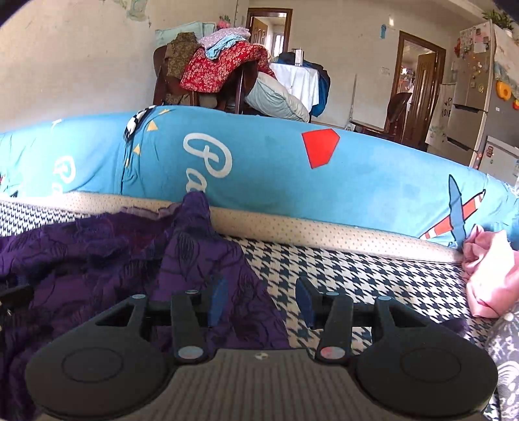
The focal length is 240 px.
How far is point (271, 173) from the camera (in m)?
0.354
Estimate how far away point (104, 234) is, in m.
0.294
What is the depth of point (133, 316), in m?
0.070
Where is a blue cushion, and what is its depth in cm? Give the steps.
Location: (276, 168)
Endpoints: (257, 212), (268, 117)
Span in pixels = sqrt((268 - 257)**2 + (212 - 117)**2) = 96 px
True span ~ 14.9 cm
Distance = focal length * true span / span in pixels = 240 * 14.9 / 96 = 37.2 cm
